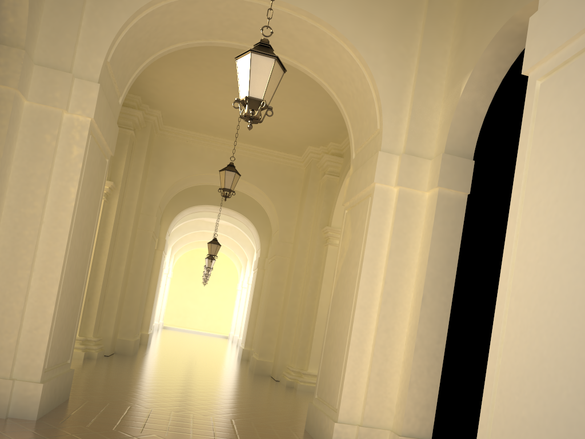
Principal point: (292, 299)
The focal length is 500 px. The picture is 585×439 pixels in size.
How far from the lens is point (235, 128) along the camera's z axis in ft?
44.7

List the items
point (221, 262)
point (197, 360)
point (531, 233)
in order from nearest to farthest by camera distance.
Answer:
point (531, 233) → point (197, 360) → point (221, 262)

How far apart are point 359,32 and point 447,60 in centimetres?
125

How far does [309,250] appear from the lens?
45.8 feet

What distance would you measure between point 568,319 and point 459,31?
5253mm

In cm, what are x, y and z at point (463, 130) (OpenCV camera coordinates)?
(217, -215, 635)

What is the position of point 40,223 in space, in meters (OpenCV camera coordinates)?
(-2.89, -0.87, 5.75)

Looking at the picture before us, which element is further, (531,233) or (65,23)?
(65,23)

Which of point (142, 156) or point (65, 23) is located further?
point (142, 156)

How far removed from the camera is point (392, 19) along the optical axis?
669 centimetres

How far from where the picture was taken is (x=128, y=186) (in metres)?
13.2

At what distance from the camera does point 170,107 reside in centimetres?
1291

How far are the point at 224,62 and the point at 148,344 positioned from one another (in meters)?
11.7

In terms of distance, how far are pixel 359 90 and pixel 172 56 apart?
5.04 meters

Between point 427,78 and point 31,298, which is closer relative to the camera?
point 31,298

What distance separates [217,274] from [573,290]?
39086 mm

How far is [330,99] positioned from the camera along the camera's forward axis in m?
11.0

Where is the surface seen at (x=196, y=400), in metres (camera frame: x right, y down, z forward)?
(-1.67, 1.76, 8.66)

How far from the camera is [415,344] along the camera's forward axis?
20.4ft

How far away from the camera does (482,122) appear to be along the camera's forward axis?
250 inches

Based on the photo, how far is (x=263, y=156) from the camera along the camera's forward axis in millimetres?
14848

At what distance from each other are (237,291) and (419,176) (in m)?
29.9

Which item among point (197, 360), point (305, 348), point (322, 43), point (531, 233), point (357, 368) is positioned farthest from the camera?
point (197, 360)
